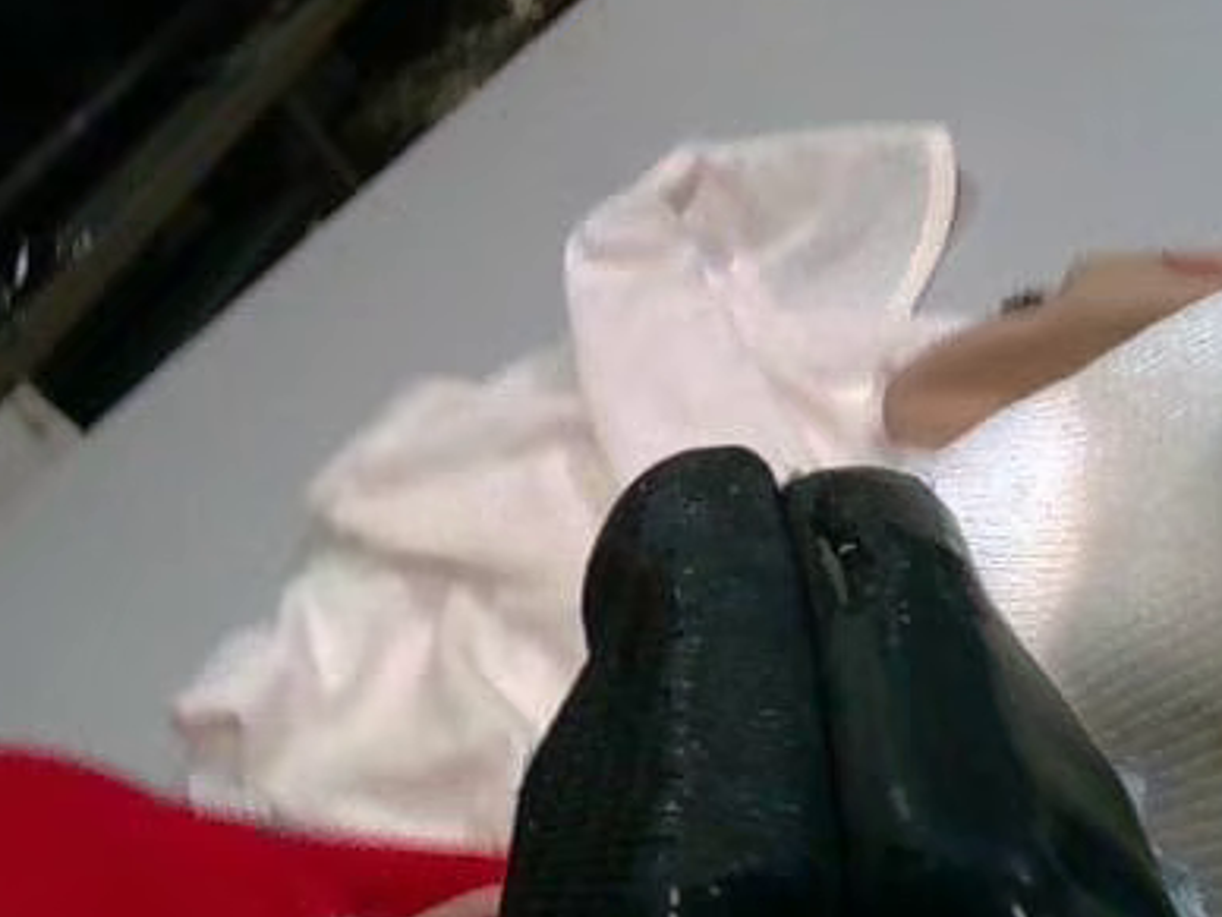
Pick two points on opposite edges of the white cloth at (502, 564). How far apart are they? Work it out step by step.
Real size ≈ 28.9 cm
Endpoints: (263, 809), (928, 128)
Size in the image = √((928 − 263)² + (809 − 128)²) = 952 px
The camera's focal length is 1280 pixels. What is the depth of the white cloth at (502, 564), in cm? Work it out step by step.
Distance from the camera = focal length × real size / size in the image = 1280 × 28.9 / 952 = 38.9 cm
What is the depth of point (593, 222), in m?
0.447
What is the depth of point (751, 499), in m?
0.085
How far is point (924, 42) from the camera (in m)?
0.501
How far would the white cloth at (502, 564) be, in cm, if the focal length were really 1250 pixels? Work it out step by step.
Distance from the camera = focal length × real size / size in the image = 1250 × 28.9 / 952 = 37.9 cm
